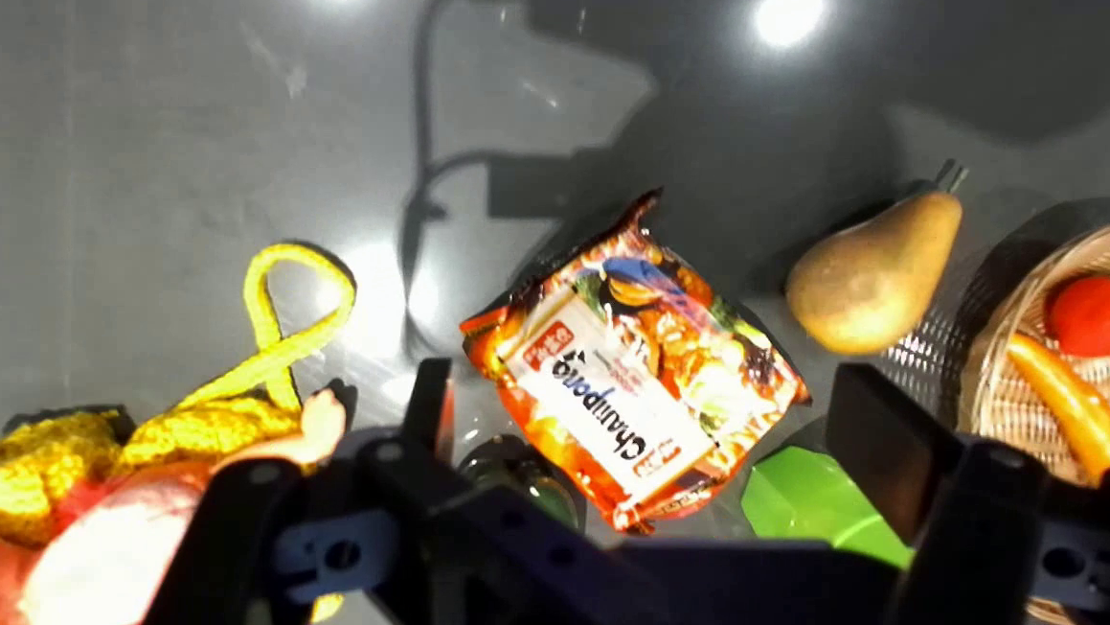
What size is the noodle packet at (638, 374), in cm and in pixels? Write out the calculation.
Real span: about 15.6 cm
Opposite edges: (555, 265), (722, 485)
Apparent span = sqrt((722 - 555)^2 + (485 - 265)^2) = 276 px
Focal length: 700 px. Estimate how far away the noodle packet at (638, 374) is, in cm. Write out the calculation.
Depth = focal length * real span / apparent span = 700 * 15.6 / 276 = 39.6 cm
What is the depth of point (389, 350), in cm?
40.5
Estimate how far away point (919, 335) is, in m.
0.42
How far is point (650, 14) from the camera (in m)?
0.38
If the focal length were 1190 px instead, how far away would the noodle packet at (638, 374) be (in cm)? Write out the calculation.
Depth = focal length * real span / apparent span = 1190 * 15.6 / 276 = 67.3 cm
